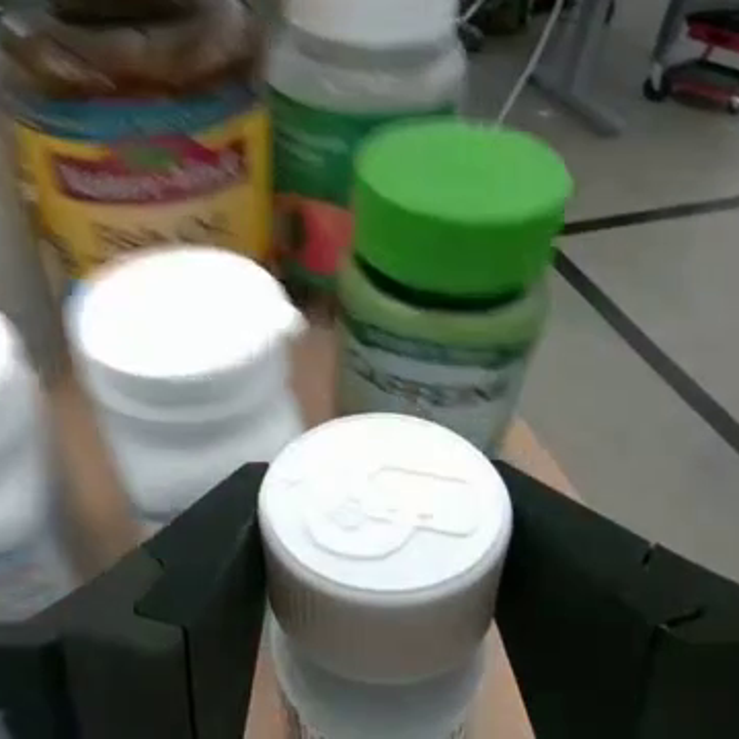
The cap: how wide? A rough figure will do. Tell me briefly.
Just about 30 mm.

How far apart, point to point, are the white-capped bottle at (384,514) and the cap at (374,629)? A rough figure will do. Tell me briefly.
Close to 14 mm.

